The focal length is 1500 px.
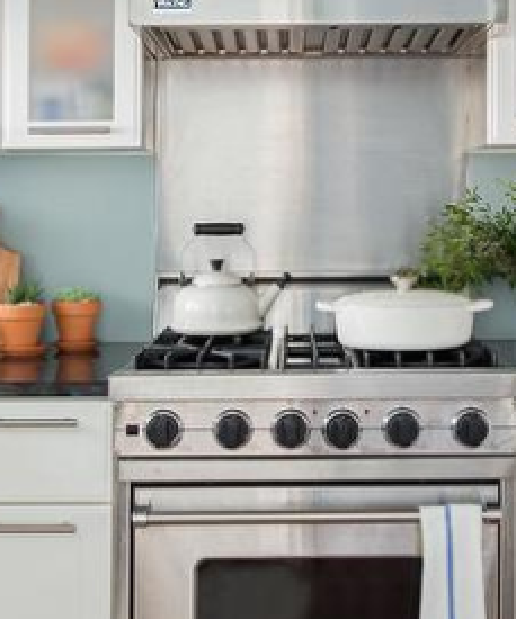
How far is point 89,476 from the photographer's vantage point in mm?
2939

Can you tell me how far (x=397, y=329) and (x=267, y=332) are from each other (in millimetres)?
538

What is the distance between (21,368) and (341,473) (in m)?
0.75

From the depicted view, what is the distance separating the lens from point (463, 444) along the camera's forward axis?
290 cm

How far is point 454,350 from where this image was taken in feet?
10.2

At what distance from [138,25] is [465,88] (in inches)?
34.5

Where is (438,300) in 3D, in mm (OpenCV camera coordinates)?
(364, -18, 3028)

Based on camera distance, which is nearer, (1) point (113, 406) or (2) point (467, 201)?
(1) point (113, 406)

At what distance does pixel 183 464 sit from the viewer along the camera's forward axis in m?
2.94

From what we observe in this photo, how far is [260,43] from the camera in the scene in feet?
11.6

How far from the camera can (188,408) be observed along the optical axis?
2.91m

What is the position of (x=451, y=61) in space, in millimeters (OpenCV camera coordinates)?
(467, -597, 3631)

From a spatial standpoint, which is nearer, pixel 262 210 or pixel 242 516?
pixel 242 516

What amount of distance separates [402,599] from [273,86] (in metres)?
1.33

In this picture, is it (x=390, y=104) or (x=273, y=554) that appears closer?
(x=273, y=554)

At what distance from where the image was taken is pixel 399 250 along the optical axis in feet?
11.9

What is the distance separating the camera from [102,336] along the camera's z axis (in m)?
3.70

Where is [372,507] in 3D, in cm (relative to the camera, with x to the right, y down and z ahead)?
(23, 39, 294)

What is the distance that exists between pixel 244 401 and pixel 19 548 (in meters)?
0.53

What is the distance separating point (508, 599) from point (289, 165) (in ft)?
4.05

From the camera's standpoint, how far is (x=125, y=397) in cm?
291
